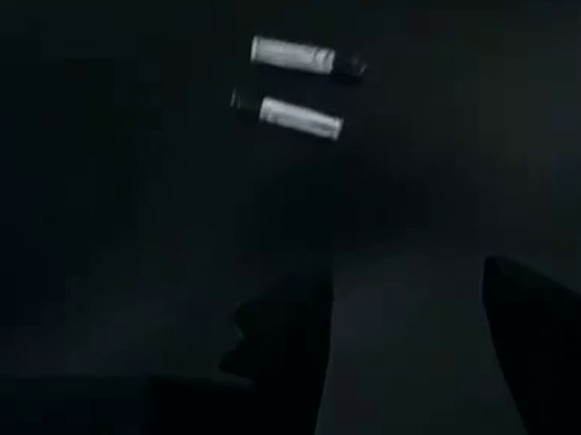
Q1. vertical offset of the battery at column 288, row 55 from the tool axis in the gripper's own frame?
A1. Up: 40 mm.

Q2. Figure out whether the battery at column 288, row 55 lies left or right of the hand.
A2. Left.

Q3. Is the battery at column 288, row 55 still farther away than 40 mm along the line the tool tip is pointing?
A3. Yes.

